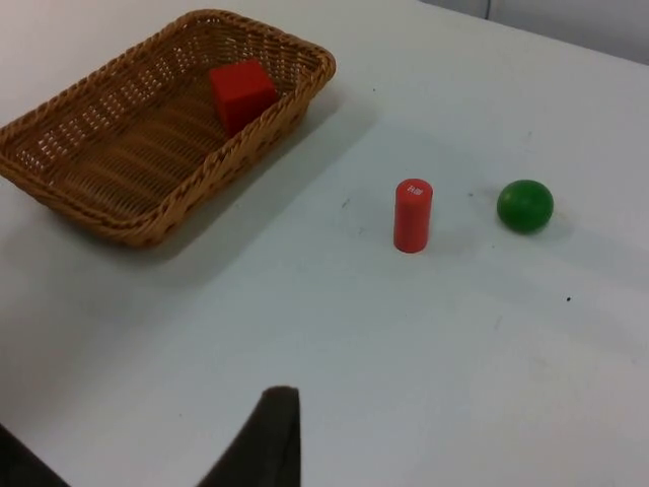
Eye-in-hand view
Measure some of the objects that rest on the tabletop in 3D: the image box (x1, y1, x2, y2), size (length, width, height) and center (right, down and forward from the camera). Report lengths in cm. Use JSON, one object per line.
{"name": "red cylinder", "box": [393, 179, 433, 253], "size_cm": [2.8, 2.5, 6.0], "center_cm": [7.1, -1.9, 50.4]}
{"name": "green ball", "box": [497, 180, 554, 234], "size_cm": [4.1, 3.1, 3.9], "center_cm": [16.5, -2.6, 52.0]}

